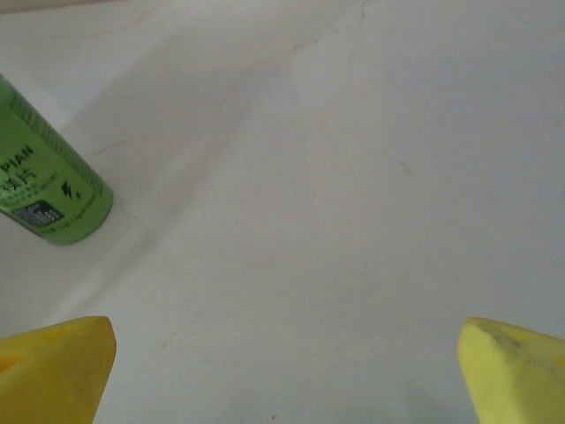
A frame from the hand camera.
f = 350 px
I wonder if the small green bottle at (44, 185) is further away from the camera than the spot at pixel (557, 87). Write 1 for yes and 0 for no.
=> 0
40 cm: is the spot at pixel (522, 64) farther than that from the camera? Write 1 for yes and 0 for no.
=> 0
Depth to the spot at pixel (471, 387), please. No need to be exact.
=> 9 cm
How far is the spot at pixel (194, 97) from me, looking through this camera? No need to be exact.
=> 26 cm
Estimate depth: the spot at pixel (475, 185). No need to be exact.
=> 18 cm
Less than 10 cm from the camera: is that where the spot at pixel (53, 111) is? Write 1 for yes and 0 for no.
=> 0
